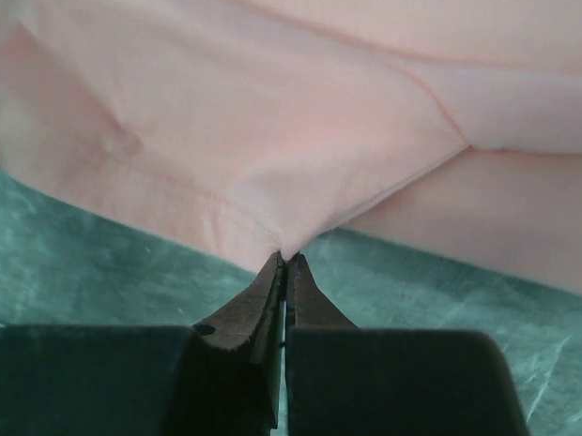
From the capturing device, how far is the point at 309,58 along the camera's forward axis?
0.509ft

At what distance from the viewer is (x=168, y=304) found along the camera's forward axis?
9.51 inches

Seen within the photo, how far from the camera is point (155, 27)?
0.17 metres

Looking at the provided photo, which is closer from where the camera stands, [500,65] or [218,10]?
[500,65]

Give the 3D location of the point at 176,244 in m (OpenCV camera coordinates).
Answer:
(-0.068, 0.016, 0.222)

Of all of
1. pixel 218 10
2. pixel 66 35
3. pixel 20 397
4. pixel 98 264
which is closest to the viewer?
pixel 20 397

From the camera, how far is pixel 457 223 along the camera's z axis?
163 millimetres

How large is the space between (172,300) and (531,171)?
21.1cm

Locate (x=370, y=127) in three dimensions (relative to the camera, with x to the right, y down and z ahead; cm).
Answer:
(3.4, -3.8, 15.5)

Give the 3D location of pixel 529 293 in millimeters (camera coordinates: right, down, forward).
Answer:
(109, 35, 164)

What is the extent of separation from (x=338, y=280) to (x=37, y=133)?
0.630 feet

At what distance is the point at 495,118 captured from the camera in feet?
0.45

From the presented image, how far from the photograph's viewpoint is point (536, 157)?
0.14 m

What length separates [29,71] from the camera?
0.670 feet

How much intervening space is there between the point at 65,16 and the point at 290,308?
19.3 cm

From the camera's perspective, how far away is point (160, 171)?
201mm

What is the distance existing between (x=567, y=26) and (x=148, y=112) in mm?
183

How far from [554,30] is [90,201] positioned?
240 mm

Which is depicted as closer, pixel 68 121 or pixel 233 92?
pixel 233 92

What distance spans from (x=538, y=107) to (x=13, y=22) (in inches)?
10.00

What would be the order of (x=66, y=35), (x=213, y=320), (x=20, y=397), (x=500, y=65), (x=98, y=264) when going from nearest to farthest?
(x=20, y=397)
(x=213, y=320)
(x=500, y=65)
(x=66, y=35)
(x=98, y=264)

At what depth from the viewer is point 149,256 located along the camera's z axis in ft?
0.76

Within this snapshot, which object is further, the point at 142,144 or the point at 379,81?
the point at 142,144
